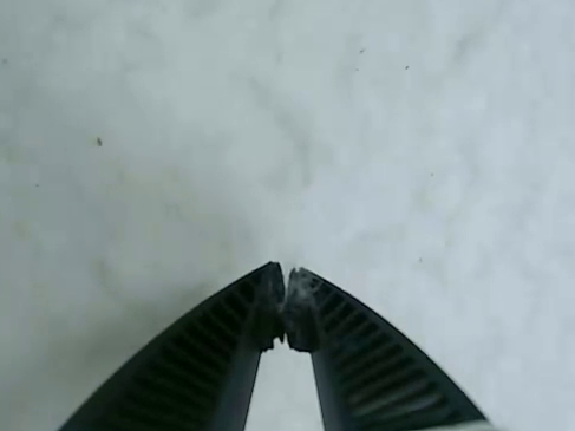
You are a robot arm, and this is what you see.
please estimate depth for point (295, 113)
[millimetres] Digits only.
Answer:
170
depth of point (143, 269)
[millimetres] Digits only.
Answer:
158
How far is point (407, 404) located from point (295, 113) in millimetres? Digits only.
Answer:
103
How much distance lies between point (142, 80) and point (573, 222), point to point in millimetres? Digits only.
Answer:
150
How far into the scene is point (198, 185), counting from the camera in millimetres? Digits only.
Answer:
163
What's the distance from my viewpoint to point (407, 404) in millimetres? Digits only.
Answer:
92
